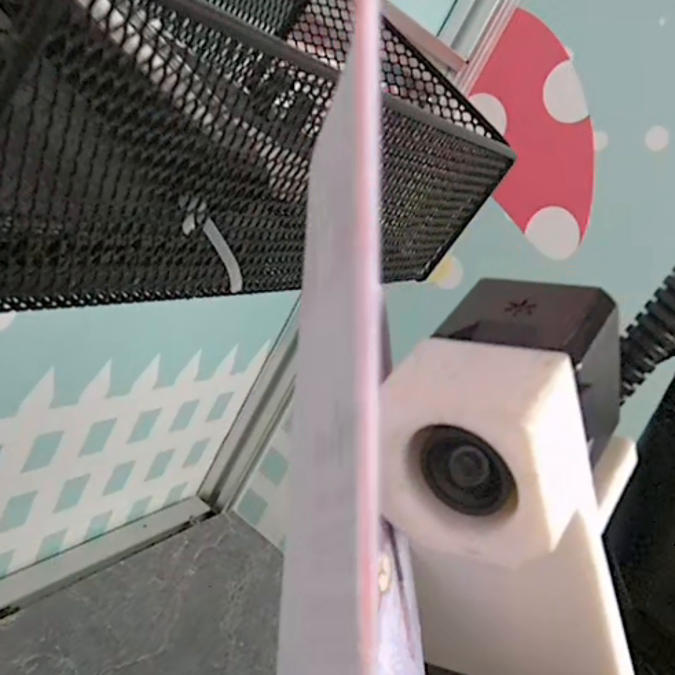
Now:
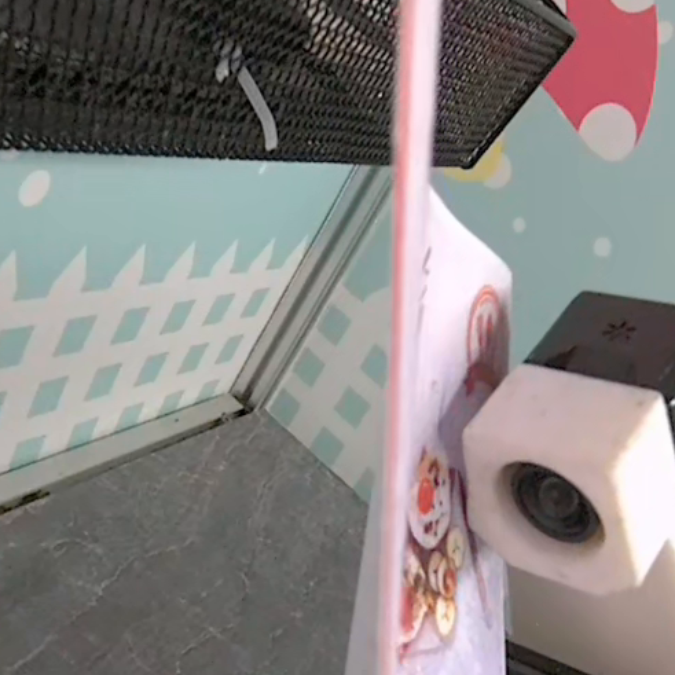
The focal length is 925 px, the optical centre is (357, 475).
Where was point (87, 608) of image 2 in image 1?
out of view
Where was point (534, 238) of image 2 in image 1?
hidden
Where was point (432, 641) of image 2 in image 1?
moved
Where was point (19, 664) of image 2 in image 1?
out of view
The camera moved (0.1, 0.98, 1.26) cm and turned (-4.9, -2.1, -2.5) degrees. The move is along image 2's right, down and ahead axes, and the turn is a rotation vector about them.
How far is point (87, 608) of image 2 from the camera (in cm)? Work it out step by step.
Match in image 1: out of view, so can't triangulate
Depth ≈ 58.2 cm
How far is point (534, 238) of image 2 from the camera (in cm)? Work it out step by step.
Match in image 1: hidden, so can't triangulate
Depth ≈ 80.9 cm
